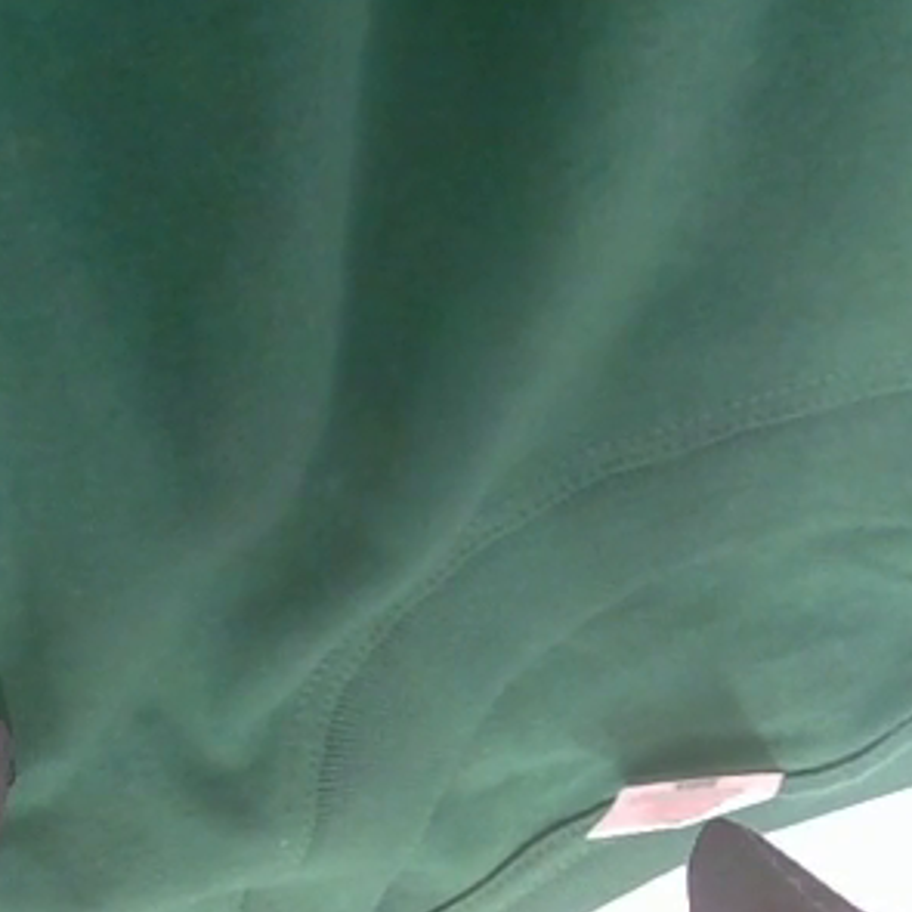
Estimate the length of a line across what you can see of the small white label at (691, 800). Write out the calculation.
True size ≈ 3.3 cm
Edge pixels: (607, 814), (781, 787)
Size in the image = sqrt((781 - 607)^2 + (814 - 787)^2) = 176 px
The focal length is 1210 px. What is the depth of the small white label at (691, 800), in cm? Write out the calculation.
Distance from the camera = focal length * true size / size in the image = 1210 * 3.3 / 176 = 22.7 cm
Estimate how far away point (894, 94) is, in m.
0.127
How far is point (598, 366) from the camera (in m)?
0.149
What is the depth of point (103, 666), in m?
0.159
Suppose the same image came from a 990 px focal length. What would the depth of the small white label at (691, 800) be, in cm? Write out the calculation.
Distance from the camera = focal length * true size / size in the image = 990 * 3.3 / 176 = 18.6 cm
